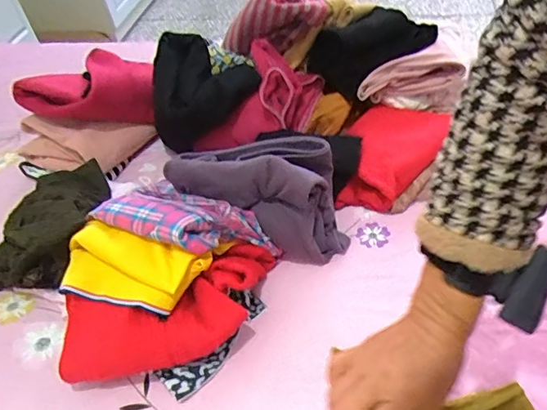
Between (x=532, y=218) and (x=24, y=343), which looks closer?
(x=532, y=218)

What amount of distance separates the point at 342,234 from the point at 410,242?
0.095m

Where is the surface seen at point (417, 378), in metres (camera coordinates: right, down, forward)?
(0.113, 0.136, 0.371)

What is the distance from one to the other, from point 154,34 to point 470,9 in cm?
142.1

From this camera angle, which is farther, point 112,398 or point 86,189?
point 86,189

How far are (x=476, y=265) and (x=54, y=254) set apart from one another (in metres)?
0.515

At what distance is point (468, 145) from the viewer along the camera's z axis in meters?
0.348

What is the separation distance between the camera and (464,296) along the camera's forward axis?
0.384 m

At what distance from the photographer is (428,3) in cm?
211.8

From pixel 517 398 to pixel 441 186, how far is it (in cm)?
27.3

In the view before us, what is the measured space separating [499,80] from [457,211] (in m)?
0.100

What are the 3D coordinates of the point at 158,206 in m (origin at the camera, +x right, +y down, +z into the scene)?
(-0.144, 0.002, 0.607)

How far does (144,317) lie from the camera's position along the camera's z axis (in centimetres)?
56.4

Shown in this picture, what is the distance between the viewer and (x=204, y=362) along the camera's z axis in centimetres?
57.7

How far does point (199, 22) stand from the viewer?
2.163 m

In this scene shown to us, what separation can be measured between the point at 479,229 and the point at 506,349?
0.268m

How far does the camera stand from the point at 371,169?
0.699 m

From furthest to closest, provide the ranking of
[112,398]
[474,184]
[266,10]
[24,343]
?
[266,10], [24,343], [112,398], [474,184]

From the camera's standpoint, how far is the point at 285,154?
2.085ft

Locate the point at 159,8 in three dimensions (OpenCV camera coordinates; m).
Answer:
(-0.528, -0.916, 2.261)

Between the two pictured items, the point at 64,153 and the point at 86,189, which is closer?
the point at 86,189

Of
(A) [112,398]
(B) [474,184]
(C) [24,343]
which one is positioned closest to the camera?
(B) [474,184]

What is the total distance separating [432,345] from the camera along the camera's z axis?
0.385 m
